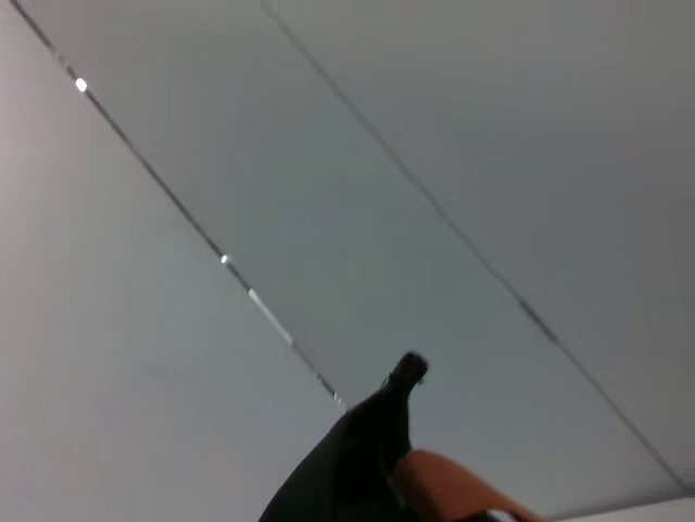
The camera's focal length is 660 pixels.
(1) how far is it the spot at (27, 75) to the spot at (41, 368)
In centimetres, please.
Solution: 35 centimetres.
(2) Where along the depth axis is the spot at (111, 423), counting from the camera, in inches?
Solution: 29 inches.
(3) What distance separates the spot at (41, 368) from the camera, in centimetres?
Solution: 74 centimetres.
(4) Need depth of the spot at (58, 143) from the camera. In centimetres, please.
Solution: 80 centimetres.
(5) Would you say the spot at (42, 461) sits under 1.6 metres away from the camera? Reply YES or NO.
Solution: YES.
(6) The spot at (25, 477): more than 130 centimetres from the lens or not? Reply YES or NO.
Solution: NO.
